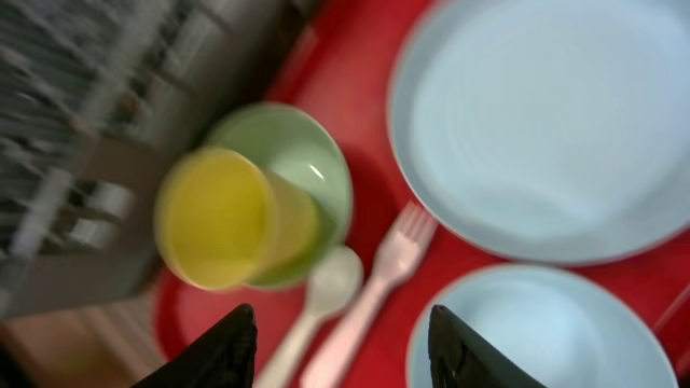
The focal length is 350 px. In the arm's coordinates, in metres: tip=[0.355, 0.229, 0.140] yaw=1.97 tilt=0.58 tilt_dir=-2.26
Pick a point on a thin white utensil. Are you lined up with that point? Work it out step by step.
Thin white utensil: at (408, 238)
Going straight down, the gripper lands at: (405, 261)
Error right in the picture: about 0.002 m
Error up in the picture: about 0.015 m
Picture right, in the arm's axes = (cos(yaw), sin(yaw)) = (cos(1.97), sin(1.97)) = (-0.389, 0.921)
Picture up, in the arm's axes = (-sin(yaw), cos(yaw)) = (-0.921, -0.389)
Move = error right * picture right + error up * picture up = 0.002 * (-0.389, 0.921) + 0.015 * (-0.921, -0.389) = (-0.015, -0.004) m
Target = tip + move = (0.355, 0.229) + (-0.015, -0.004) = (0.340, 0.225) m
Length of the move = sqrt((-0.015)^2 + (-0.004)^2) = 0.016 m
Lined up (within 0.02 m)? 0.016 < 0.02, so yes
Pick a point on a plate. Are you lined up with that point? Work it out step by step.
Plate: at (540, 98)
Going straight down, the gripper lands at: (405, 261)
Error right in the picture: about 0.086 m
Error up in the picture: about 0.105 m
Picture right, in the arm's axes = (cos(yaw), sin(yaw)) = (cos(1.97), sin(1.97)) = (-0.389, 0.921)
Picture up, in the arm's axes = (-sin(yaw), cos(yaw)) = (-0.921, -0.389)
Move = error right * picture right + error up * picture up = 0.086 * (-0.389, 0.921) + 0.105 * (-0.921, -0.389) = (-0.130, 0.038) m
Target = tip + move = (0.355, 0.229) + (-0.130, 0.038) = (0.225, 0.267) m
Length of the move = sqrt((-0.130)^2 + 0.038^2) = 0.135 m
Lined up (within 0.02 m)? 0.135 >= 0.02, so no
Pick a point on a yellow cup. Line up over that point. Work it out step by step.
Yellow cup: at (235, 217)
Going straight down, the gripper lands at: (405, 261)
Error right in the picture: about -0.107 m
Error up in the picture: about 0.030 m
Picture right, in the arm's axes = (cos(yaw), sin(yaw)) = (cos(1.97), sin(1.97)) = (-0.389, 0.921)
Picture up, in the arm's axes = (-sin(yaw), cos(yaw)) = (-0.921, -0.389)
Move = error right * picture right + error up * picture up = -0.107 * (-0.389, 0.921) + 0.030 * (-0.921, -0.389) = (0.014, -0.110) m
Target = tip + move = (0.355, 0.229) + (0.014, -0.110) = (0.369, 0.119) m
Length of the move = sqrt(0.014^2 + (-0.110)^2) = 0.111 m
Already lined up (within 0.02 m)? 0.111 >= 0.02, so no
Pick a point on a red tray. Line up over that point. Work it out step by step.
Red tray: at (331, 82)
Going straight down, the gripper lands at: (405, 261)
Error right in the picture: about -0.057 m
Error up in the picture: about 0.133 m
Picture right, in the arm's axes = (cos(yaw), sin(yaw)) = (cos(1.97), sin(1.97)) = (-0.389, 0.921)
Picture up, in the arm's axes = (-sin(yaw), cos(yaw)) = (-0.921, -0.389)
Move = error right * picture right + error up * picture up = -0.057 * (-0.389, 0.921) + 0.133 * (-0.921, -0.389) = (-0.100, -0.104) m
Target = tip + move = (0.355, 0.229) + (-0.100, -0.104) = (0.255, 0.125) m
Length of the move = sqrt((-0.100)^2 + (-0.104)^2) = 0.144 m
Already lined up (within 0.02 m)? 0.144 >= 0.02, so no
